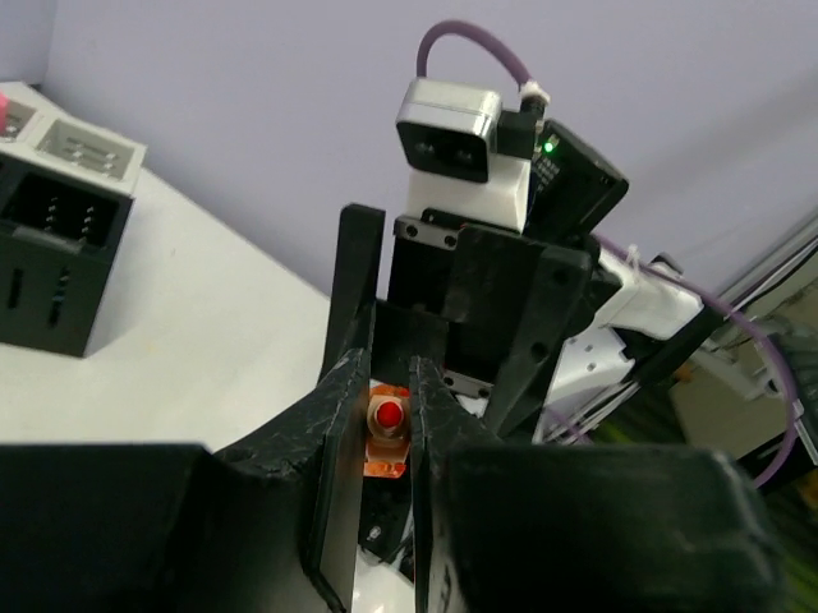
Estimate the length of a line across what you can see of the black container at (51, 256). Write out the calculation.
Real span ≈ 16.0 cm
Edge pixels: (15, 343), (67, 176)
Span in the image = √((67 - 15)² + (343 - 176)²) = 175 px
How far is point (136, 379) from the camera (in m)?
0.503
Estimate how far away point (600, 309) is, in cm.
40.0
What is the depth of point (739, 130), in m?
0.581
